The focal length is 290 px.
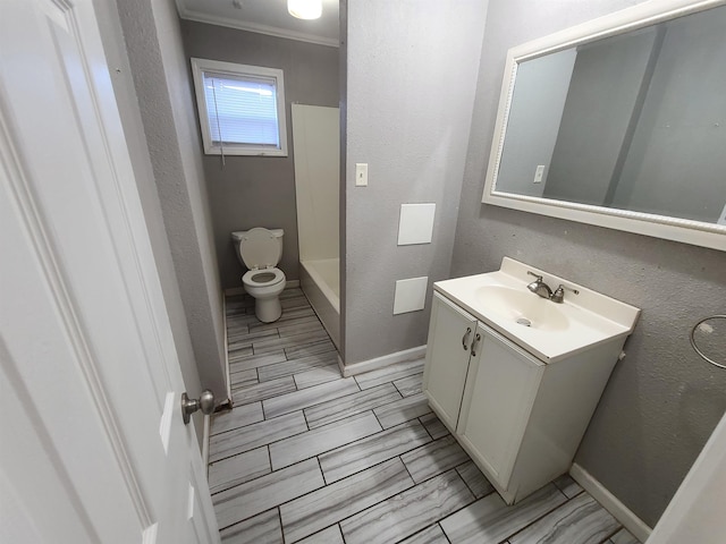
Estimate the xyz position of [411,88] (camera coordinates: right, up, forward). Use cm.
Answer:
(25, 96, 154)

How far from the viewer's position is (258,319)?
2.69 meters

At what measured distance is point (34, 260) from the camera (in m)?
0.26

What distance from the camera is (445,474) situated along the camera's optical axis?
4.70 feet

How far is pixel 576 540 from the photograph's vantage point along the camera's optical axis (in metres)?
1.21

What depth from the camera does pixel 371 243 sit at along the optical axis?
175cm

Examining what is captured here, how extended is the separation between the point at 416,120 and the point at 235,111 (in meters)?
1.84

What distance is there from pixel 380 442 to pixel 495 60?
6.96 ft

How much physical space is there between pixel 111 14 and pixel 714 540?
1.84 metres

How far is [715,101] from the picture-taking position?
0.92m

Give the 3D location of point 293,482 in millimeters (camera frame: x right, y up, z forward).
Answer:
(-327, -986, 1379)

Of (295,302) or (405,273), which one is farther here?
(295,302)

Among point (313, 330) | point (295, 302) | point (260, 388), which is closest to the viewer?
point (260, 388)

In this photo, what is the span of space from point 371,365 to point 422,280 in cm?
70

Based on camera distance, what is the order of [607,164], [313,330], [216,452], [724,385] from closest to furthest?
[724,385]
[607,164]
[216,452]
[313,330]

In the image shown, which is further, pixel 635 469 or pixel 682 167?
pixel 635 469

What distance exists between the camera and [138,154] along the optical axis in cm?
101

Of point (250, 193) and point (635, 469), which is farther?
point (250, 193)

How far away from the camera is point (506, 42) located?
1487mm

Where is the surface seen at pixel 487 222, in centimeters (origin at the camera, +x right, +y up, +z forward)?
(73, 29, 174)

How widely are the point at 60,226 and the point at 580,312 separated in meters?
1.62

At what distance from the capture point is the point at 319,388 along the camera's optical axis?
192 cm

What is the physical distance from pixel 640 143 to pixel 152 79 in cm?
181
